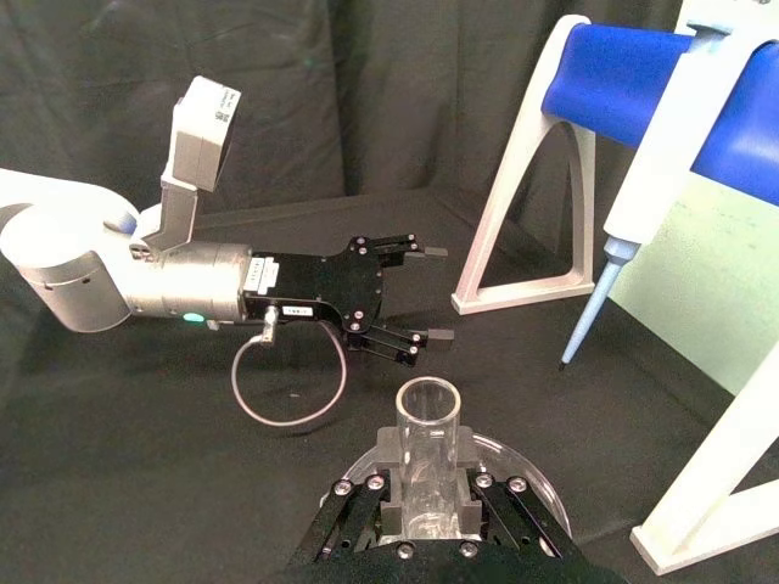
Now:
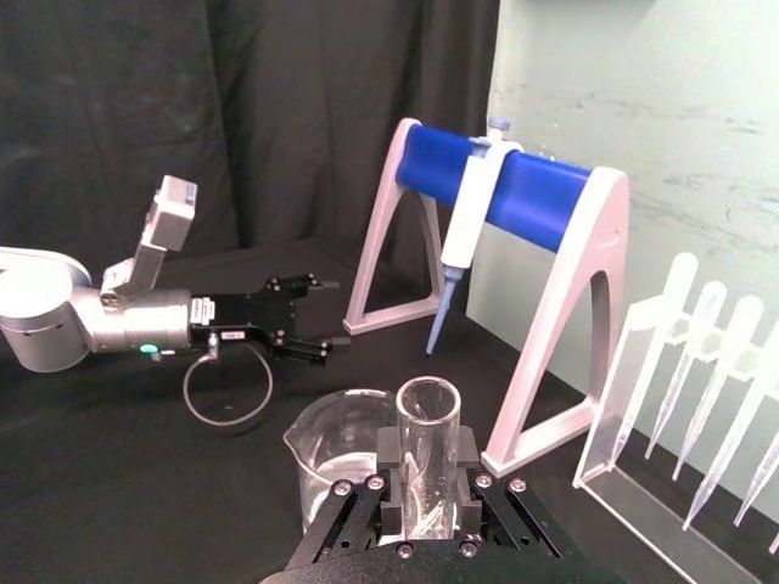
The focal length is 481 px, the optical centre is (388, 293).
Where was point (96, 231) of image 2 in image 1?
hidden
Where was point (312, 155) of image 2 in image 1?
[435, 84]
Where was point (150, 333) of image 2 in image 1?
[192, 301]
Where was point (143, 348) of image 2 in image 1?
[186, 317]
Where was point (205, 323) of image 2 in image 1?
[262, 291]
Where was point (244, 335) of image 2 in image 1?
[311, 312]
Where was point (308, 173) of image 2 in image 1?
[429, 108]
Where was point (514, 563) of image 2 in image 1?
on the gripper
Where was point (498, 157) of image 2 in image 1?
[739, 54]
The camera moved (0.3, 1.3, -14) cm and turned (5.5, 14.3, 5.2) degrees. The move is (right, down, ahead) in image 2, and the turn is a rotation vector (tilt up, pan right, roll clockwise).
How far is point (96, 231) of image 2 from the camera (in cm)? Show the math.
In image 1: hidden, so can't triangulate
Depth by eye ~ 75.7 cm
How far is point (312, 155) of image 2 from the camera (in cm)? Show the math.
In image 1: (435, 84)
Lens distortion: small
With the camera's turn undone = (435, 84) rotated by (-5.5, -14.3, -5.2) degrees = (298, 137)
Disparity in y = 137 - 155 = -18 px
Pixels from centre = 137 - 293 = -156 px
Depth = (focal length * move down - pixels from centre * move ahead) / disparity = (481 * 1.3 - (-156) * (-14)) / (-18) = (625.3 - 2184) / (-18) = -1558.7 / (-18) = 86.6 cm
